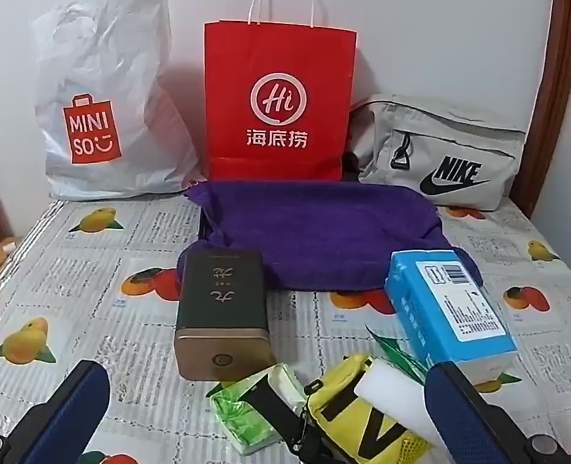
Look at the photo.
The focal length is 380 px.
proximity winner the surface at (335, 101) vs the surface at (408, 436): the surface at (408, 436)
distance from camera to the surface at (559, 46): 59cm
camera range to the surface at (302, 43): 51cm
foreground pick, the surface at (527, 126) vs the surface at (159, 348): the surface at (159, 348)
depth to the surface at (467, 172): 61cm
